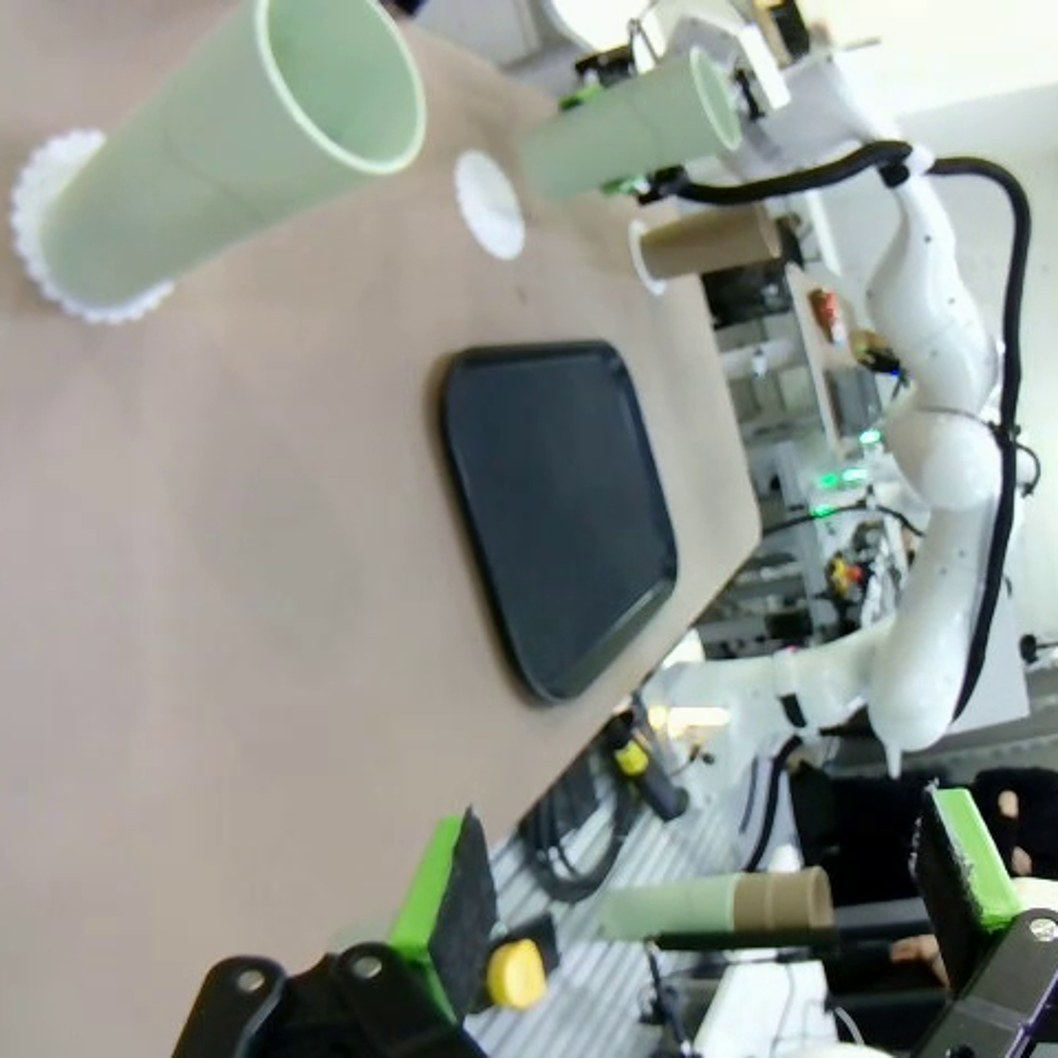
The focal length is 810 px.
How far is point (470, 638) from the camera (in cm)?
50.6
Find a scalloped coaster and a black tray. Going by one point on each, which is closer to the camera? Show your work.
Scalloped coaster: pixel (45, 219), depth ≈ 25.5 cm
Black tray: pixel (558, 512), depth ≈ 63.5 cm
Comparison: 25.5 < 63.5
Closer to the camera: scalloped coaster
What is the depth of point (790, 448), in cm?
253.9
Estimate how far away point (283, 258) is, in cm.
39.7
